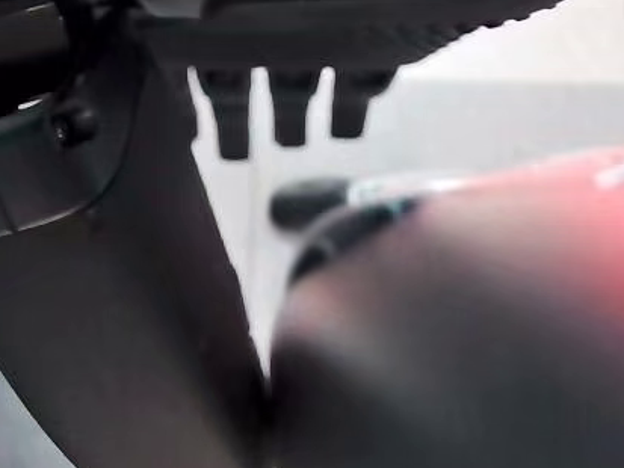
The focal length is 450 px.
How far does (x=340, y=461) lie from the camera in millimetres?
83

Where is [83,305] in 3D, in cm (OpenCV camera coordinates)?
(-3.3, 1.0, 6.2)

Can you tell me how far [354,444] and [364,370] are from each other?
1.3 centimetres

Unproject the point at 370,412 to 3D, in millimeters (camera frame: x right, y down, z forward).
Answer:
(10, 31, 83)

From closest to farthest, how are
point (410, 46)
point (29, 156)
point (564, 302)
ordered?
point (29, 156) → point (410, 46) → point (564, 302)

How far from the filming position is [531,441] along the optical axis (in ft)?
0.264

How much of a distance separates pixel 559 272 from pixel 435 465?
48 millimetres

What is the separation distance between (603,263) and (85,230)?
4.09 inches

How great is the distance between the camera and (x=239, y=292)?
0.287 ft

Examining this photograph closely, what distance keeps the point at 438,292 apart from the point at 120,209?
0.074 m

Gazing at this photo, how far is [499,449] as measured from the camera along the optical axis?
0.266 feet

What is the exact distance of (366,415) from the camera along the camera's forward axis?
3.28 inches

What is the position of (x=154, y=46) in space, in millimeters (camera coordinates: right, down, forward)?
(-23, -28, 63)

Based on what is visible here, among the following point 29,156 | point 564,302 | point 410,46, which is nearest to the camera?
point 29,156

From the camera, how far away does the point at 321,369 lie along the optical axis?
0.093 metres

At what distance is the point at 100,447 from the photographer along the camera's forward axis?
0.245 ft

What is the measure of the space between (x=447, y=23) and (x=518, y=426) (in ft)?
0.212

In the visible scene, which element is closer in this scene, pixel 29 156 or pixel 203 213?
pixel 29 156

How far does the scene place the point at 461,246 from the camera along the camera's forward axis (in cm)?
11.3

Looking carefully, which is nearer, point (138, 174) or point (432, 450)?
point (138, 174)

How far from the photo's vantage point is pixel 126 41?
0.057m

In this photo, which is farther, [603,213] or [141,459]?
[603,213]

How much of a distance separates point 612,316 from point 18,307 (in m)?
0.123
